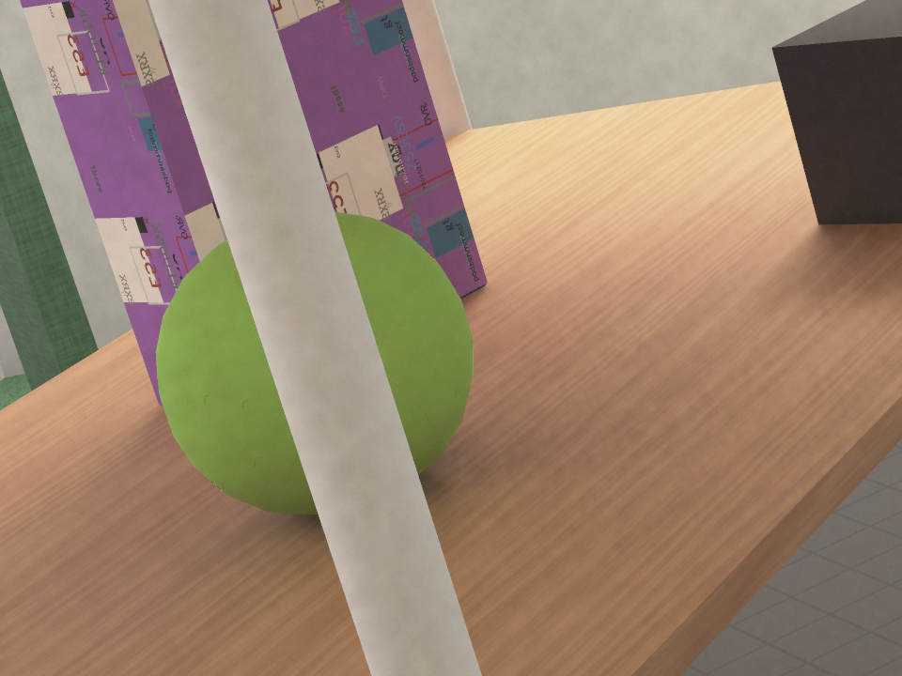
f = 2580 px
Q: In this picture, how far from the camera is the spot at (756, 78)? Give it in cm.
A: Estimated at 391.8 cm.
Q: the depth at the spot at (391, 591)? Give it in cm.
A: Depth: 36.5 cm.
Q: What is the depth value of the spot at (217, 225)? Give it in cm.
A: About 62.5 cm.
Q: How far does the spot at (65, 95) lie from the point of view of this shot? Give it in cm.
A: Approximately 63.6 cm.
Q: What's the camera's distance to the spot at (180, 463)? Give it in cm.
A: 61.0 cm.
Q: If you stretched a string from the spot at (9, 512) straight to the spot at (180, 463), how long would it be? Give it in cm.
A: They're about 4.3 cm apart.
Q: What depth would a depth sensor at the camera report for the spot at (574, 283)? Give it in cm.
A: The camera is 66.0 cm from the spot at (574, 283).
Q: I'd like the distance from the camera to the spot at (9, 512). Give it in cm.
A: Depth: 61.3 cm.
